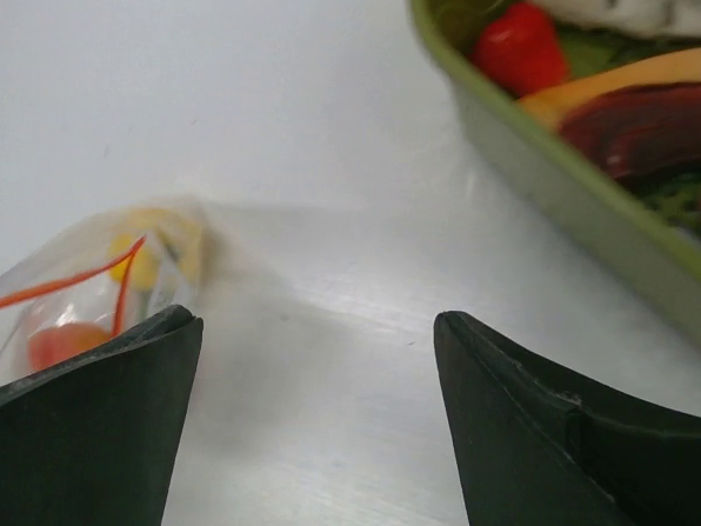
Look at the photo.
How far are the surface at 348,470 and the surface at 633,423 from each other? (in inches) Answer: 14.0 inches
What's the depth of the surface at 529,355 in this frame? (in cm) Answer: 10.7 centimetres
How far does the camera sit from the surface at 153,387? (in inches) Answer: 4.3 inches
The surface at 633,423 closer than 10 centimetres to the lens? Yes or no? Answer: yes
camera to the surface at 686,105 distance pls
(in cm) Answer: 33.2 centimetres
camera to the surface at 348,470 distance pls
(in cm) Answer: 39.4 centimetres
